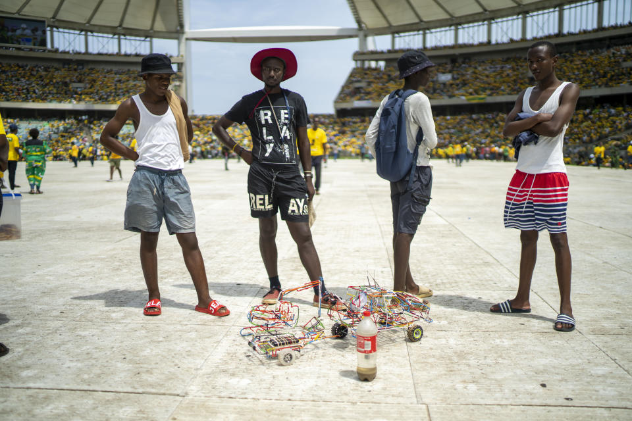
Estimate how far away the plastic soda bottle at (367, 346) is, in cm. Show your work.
Edge pixels: (366, 310), (366, 381)
Real span ~ 35.1 cm
Span in pixels = 381 - 310 = 71 px
Focal length ~ 520 px
Depth = focal length * real span / span in pixels = 520 * 35.1 / 71 = 257.1 cm
